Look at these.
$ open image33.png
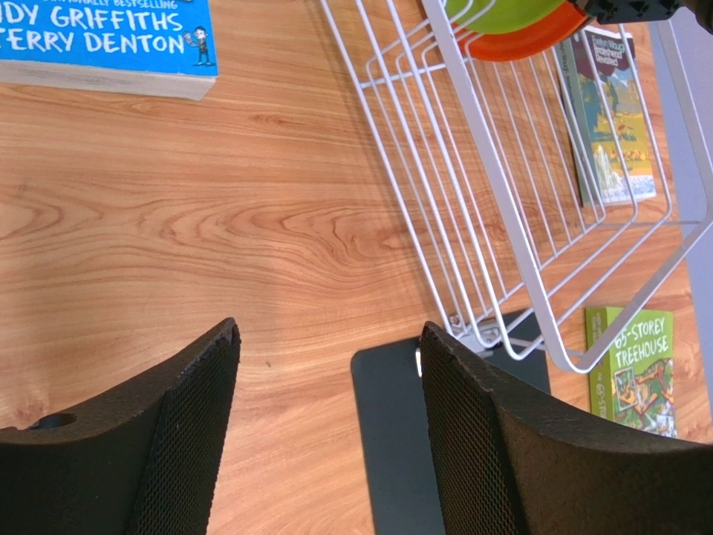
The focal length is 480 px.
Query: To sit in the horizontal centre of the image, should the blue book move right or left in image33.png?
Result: right
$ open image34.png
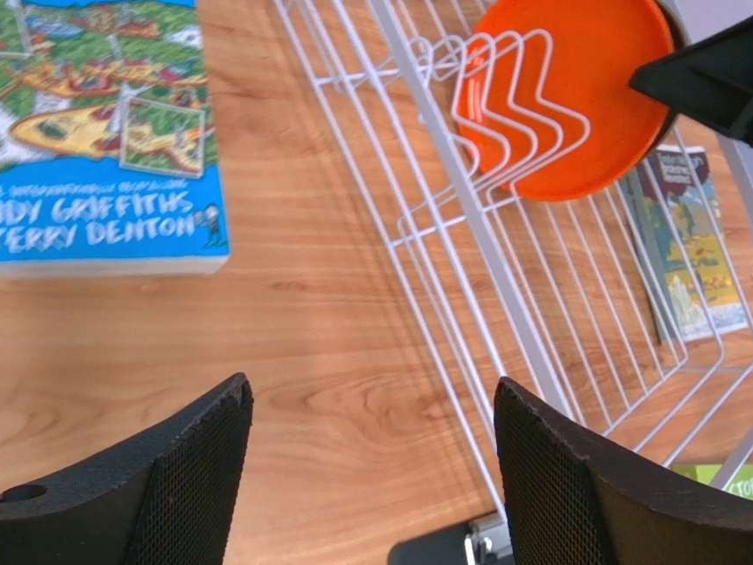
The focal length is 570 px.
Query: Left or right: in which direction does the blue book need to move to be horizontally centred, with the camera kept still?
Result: right
